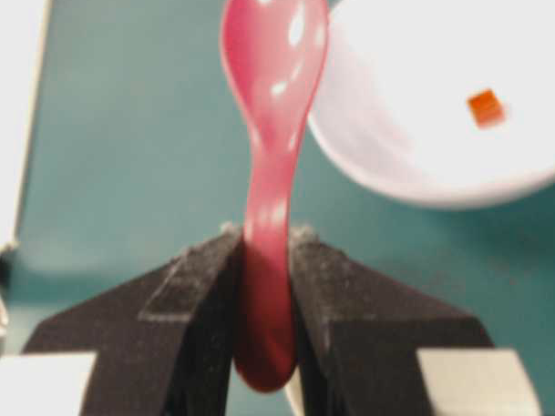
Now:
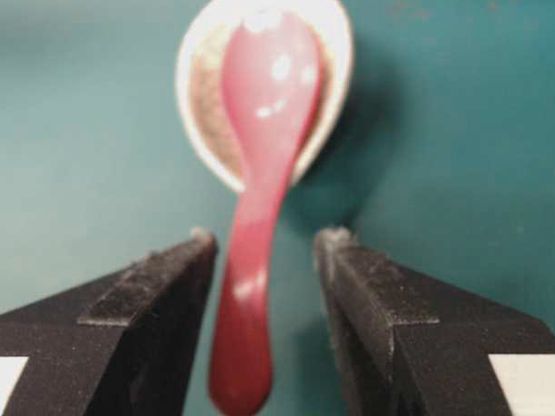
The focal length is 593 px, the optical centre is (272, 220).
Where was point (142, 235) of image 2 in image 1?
out of view
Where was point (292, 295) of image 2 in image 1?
out of view
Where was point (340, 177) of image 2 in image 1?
out of view
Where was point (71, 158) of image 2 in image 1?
out of view
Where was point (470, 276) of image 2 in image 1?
out of view
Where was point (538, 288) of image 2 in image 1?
out of view
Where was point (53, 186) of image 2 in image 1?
out of view
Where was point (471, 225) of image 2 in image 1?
out of view
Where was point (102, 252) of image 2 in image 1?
out of view
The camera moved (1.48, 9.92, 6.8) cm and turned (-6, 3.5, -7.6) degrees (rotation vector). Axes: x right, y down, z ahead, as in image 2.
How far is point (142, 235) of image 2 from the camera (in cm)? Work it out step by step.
Same point in image 1: out of view, so can't triangulate
Depth by eye ≈ 22.2 cm
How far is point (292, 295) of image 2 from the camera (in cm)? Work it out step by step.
Same point in image 1: out of view, so can't triangulate
Depth by eye ≈ 19.6 cm
